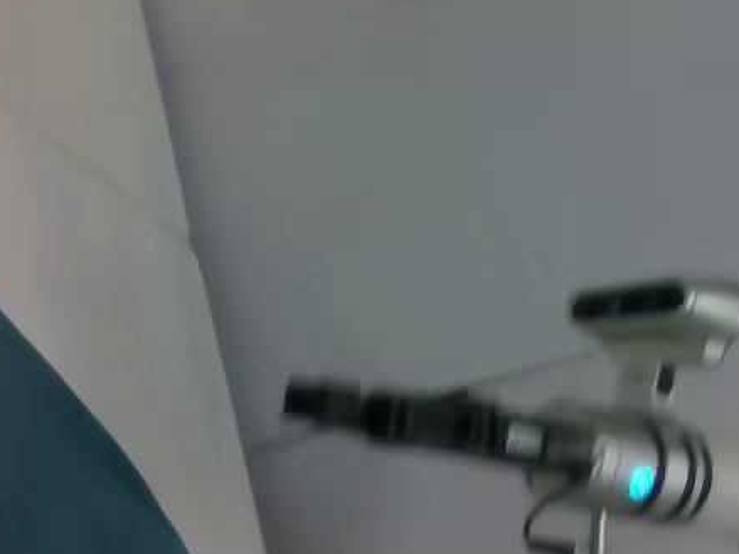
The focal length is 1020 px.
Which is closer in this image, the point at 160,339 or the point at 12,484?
the point at 12,484

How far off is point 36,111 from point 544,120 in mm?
459

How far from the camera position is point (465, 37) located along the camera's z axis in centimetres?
96.1

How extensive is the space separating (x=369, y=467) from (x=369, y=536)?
5.9 cm

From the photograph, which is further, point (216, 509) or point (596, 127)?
point (596, 127)

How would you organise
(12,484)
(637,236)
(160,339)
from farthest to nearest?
(637,236)
(160,339)
(12,484)

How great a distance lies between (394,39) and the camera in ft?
3.197

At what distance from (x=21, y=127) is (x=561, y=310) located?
47.7cm

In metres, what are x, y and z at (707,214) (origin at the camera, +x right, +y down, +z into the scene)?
(0.287, -0.053, 0.883)

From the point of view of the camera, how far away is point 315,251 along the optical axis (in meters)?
0.948

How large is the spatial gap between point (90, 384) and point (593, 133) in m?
0.514

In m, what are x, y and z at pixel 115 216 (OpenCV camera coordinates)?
(-0.187, -0.045, 0.751)

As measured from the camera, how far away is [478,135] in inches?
36.99

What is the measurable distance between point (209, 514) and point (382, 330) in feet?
0.807

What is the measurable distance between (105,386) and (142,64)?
1.372ft

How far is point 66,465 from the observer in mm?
518

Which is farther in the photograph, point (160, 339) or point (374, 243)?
point (374, 243)

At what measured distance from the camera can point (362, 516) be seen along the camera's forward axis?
891 millimetres

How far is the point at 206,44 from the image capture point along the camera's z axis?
1.012m

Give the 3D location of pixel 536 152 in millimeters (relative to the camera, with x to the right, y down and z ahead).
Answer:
(149, -112, 925)

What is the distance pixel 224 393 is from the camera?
2.904ft

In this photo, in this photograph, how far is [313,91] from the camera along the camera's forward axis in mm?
981

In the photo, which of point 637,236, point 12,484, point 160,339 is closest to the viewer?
point 12,484
